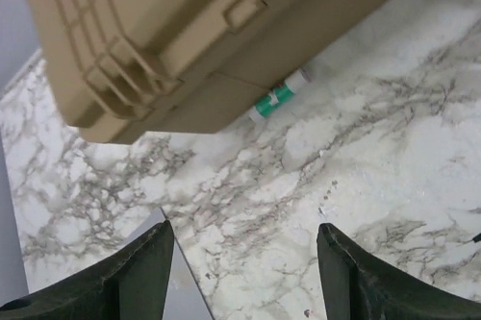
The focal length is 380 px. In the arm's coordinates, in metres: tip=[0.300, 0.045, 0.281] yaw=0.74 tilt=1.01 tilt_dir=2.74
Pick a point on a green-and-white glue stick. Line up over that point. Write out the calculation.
Green-and-white glue stick: at (297, 79)
Going straight down, the gripper lands at: (408, 202)
Offset right in the image ~ -0.110 m
Offset up in the image ~ 0.139 m
Image right, in the arm's axes = (cos(yaw), sin(yaw)) = (cos(0.74), sin(0.74)) = (0.738, 0.674)
Image up, in the arm's axes = (-sin(yaw), cos(yaw)) = (-0.674, 0.738)
Move = offset right * image right + offset up * image up = -0.110 * (0.738, 0.674) + 0.139 * (-0.674, 0.738) = (-0.175, 0.028) m
Goal = tip + move = (0.300, 0.045) + (-0.175, 0.028) = (0.125, 0.073) m
Distance to move = sqrt((-0.175)**2 + 0.028**2) = 0.177 m
Lined up to begin with (within 0.02 m)? 0.177 >= 0.02, so no
